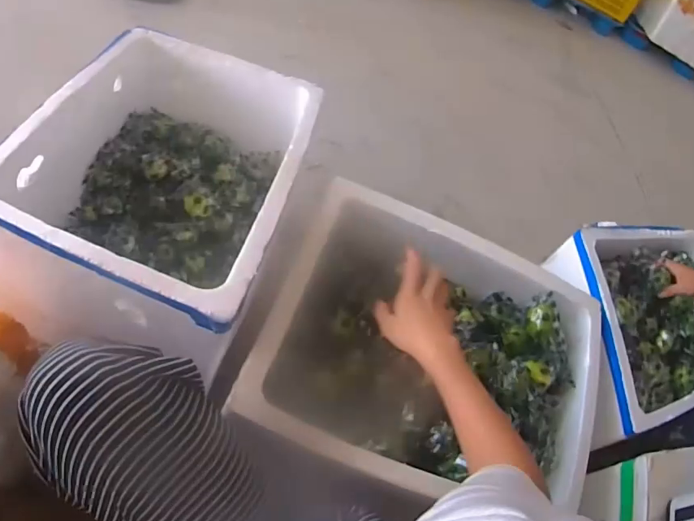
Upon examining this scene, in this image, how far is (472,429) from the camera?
0.477m

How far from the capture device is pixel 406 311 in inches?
23.33

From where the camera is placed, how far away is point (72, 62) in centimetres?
113.8

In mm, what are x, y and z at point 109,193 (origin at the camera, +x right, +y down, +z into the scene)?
(-402, -111, 773)

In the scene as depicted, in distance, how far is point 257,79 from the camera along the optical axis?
2.561 feet

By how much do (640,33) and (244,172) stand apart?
7.624ft

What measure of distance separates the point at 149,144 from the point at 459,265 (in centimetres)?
56.6

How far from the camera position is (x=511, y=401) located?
0.623 m

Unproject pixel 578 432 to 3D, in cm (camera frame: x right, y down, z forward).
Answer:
(33.0, 23.9, 60.8)

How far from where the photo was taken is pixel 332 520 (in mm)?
467

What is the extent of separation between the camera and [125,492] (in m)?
0.391

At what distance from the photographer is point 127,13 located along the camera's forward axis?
1227 millimetres

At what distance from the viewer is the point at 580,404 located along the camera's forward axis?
2.076 ft

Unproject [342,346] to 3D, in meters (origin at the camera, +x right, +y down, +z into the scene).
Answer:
(-0.003, 0.115, 0.665)
